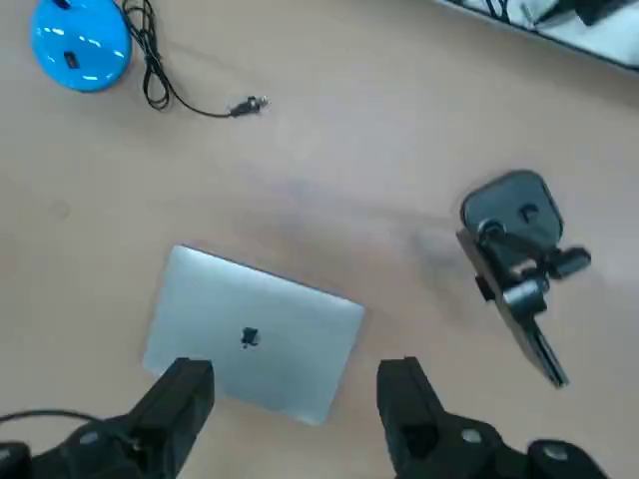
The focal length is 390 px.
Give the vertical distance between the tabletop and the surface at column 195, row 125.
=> About 0.0 centimetres.
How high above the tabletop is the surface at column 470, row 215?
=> About 1.5 centimetres.
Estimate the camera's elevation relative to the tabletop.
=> About 57.2 centimetres.
